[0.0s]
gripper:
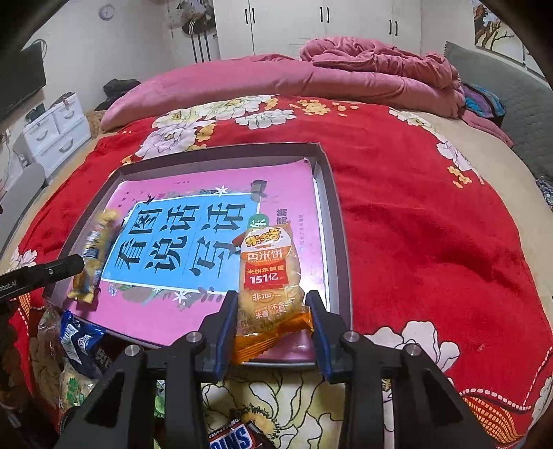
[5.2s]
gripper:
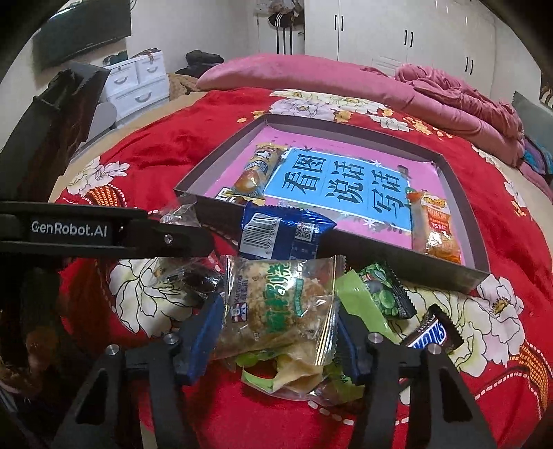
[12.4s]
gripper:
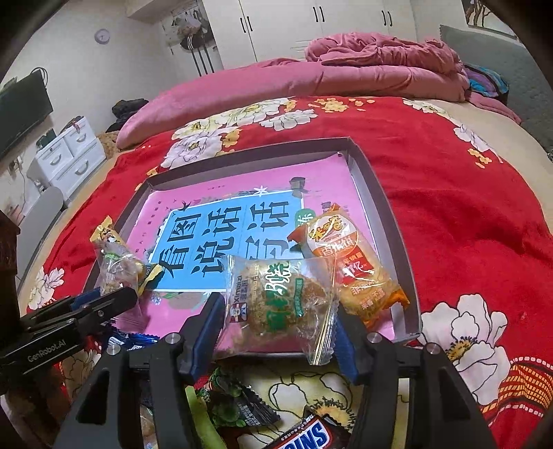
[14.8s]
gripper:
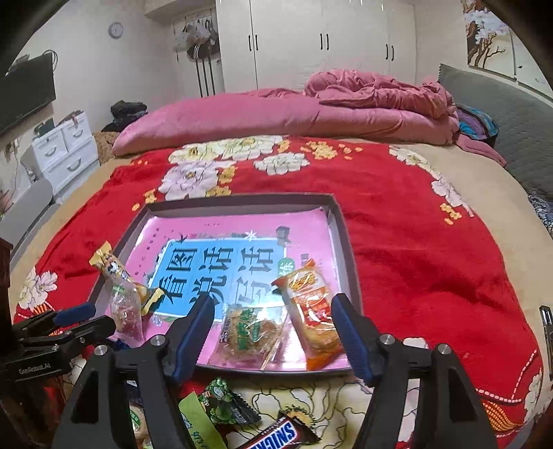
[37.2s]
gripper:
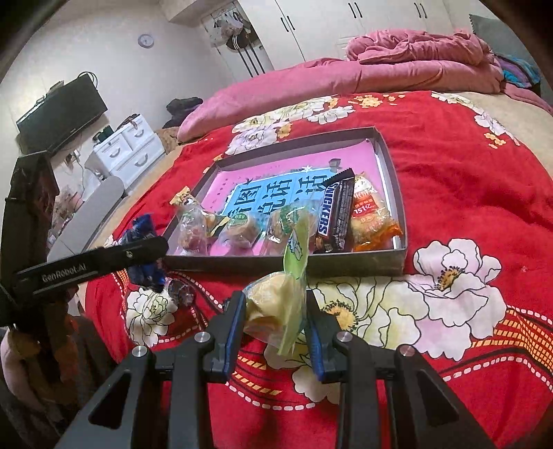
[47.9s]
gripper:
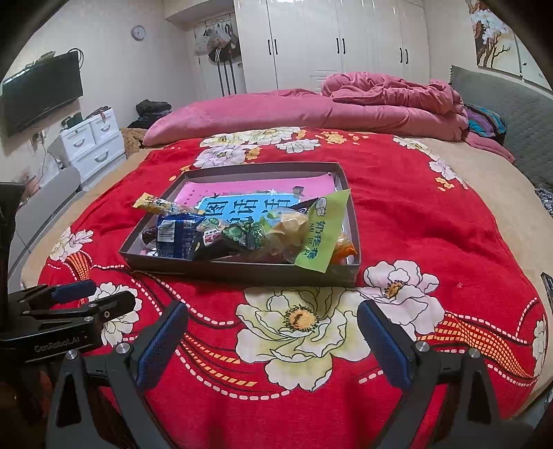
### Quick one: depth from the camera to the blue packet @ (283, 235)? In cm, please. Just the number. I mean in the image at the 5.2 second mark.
13.1

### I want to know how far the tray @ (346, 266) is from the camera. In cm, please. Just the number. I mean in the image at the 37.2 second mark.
16.2

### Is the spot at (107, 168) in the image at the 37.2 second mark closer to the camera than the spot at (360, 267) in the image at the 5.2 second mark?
Nope

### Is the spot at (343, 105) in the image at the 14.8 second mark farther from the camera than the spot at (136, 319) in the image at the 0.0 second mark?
Yep

